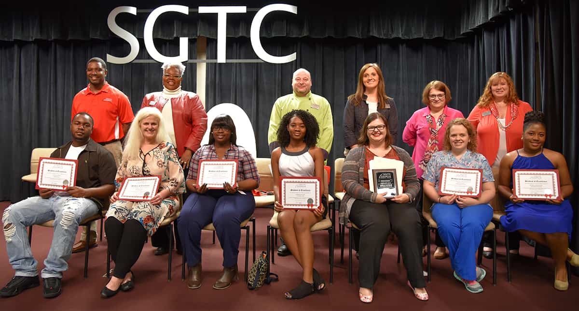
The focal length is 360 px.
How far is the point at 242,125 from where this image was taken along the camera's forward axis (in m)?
5.94

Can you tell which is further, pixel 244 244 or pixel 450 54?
pixel 450 54

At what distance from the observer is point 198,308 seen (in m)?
2.46

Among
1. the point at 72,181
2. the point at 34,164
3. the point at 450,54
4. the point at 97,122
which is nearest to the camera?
the point at 72,181

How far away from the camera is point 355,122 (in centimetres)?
365

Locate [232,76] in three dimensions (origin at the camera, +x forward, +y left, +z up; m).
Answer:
(6.42, 1.02, 1.41)

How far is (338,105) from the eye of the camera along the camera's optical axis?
6.36 m

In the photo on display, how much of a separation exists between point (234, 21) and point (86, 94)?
3017 millimetres

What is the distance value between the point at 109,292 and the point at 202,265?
2.90ft

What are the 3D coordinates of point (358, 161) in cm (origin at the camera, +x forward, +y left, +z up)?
(290, -56, -5)

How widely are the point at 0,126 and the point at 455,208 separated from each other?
765 cm

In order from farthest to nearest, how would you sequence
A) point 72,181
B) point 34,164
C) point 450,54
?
point 450,54 > point 34,164 > point 72,181

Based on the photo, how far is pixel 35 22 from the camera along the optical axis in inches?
242

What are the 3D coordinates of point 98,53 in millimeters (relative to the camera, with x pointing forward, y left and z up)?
(6461, 3413, 1812)

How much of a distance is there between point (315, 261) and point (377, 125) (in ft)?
4.78

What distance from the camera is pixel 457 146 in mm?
2980

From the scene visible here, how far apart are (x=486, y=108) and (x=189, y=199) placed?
2909mm

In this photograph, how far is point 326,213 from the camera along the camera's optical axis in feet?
9.65

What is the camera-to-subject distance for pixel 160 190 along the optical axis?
118 inches

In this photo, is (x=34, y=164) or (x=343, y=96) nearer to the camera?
(x=34, y=164)

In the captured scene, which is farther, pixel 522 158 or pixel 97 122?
pixel 97 122

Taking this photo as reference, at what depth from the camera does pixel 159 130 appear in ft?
10.1

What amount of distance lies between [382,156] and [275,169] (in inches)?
35.2
